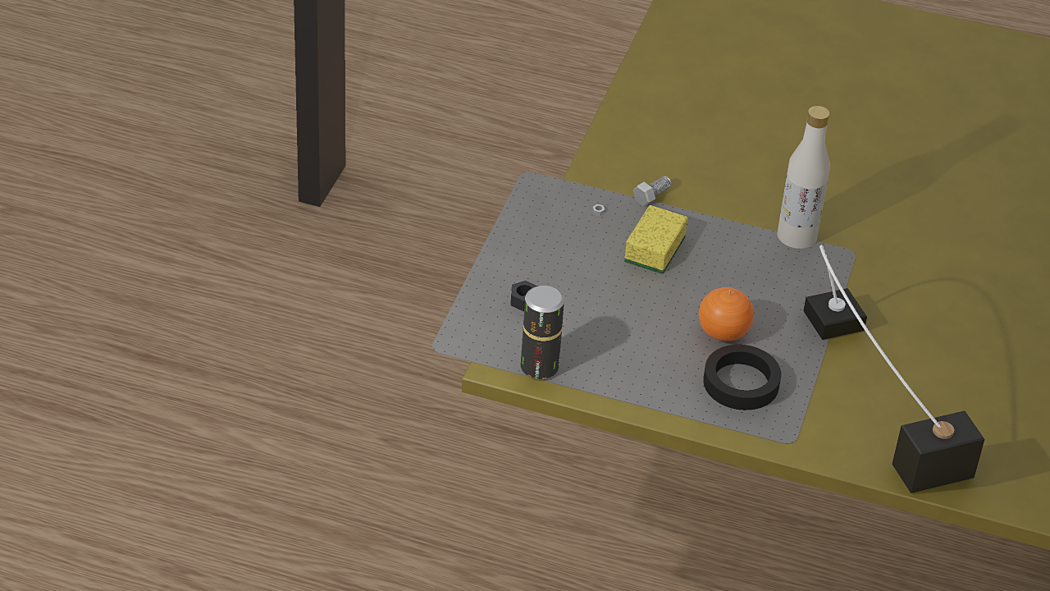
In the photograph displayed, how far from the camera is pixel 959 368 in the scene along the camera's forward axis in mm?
3097

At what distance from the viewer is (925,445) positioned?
2.872 meters

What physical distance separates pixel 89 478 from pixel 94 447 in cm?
7.7

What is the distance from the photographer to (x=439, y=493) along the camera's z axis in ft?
13.254

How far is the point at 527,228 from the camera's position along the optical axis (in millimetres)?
3272

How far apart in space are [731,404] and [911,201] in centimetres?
55.5

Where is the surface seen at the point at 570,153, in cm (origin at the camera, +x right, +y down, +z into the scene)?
(9.9, -30.8, 479.8)

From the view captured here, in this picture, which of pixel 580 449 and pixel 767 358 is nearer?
pixel 767 358

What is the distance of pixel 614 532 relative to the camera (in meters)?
3.992

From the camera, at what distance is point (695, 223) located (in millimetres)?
3300

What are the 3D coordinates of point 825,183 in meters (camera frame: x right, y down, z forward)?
(0.437, -0.163, 3.203)

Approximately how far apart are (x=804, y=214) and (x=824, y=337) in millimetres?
208

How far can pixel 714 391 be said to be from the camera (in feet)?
9.897

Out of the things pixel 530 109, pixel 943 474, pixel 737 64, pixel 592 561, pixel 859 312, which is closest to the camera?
pixel 943 474

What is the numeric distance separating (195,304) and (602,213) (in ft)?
4.377

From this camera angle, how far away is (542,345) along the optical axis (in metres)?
2.988

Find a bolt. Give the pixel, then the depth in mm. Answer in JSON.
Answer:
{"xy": [650, 190], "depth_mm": 3307}

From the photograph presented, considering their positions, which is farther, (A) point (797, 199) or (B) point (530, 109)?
(B) point (530, 109)
